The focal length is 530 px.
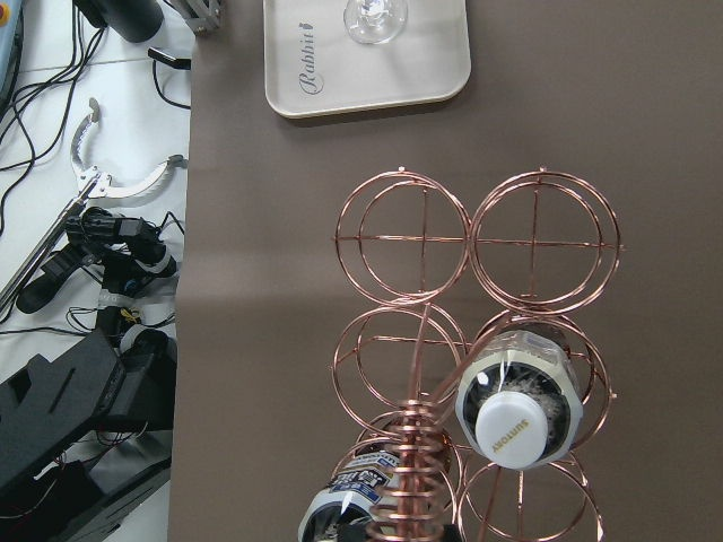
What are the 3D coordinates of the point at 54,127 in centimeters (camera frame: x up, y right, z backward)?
(21.2, -44.2, -75.4)

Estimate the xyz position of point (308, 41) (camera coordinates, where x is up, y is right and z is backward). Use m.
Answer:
(0.259, -0.059, -0.584)

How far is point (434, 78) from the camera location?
0.552m

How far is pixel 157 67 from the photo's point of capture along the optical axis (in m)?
0.737

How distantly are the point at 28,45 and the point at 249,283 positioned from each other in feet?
1.864

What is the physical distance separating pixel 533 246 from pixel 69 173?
63.2cm

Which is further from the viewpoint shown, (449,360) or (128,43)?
(128,43)

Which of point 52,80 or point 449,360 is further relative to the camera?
point 52,80

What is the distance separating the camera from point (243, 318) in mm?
551

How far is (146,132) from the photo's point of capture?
0.723 m

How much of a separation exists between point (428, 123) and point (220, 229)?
249 millimetres

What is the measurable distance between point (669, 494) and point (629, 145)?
32.3 centimetres

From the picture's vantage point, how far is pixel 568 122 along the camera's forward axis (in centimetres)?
52.4

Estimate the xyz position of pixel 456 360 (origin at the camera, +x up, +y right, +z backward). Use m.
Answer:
(-0.082, 0.090, -0.498)

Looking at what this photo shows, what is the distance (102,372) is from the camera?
548 mm

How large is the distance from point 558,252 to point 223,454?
0.389m

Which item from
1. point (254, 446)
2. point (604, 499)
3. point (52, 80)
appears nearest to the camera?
point (604, 499)

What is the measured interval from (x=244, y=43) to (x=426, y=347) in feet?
1.304

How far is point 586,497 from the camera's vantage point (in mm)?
467

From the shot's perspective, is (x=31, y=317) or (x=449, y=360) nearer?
(x=449, y=360)

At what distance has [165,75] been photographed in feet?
2.403

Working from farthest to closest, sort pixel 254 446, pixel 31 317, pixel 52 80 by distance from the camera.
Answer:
1. pixel 52 80
2. pixel 31 317
3. pixel 254 446

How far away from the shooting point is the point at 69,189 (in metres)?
0.733
